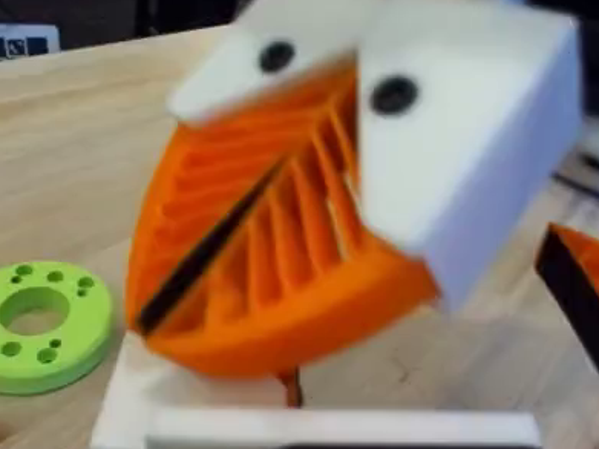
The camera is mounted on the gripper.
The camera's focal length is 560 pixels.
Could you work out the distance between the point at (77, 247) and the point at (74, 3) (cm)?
315.8
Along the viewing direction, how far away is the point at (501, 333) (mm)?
421
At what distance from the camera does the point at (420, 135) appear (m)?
0.123
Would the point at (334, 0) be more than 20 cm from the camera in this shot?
No
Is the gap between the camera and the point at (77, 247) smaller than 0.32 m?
No
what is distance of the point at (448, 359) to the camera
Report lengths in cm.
38.9
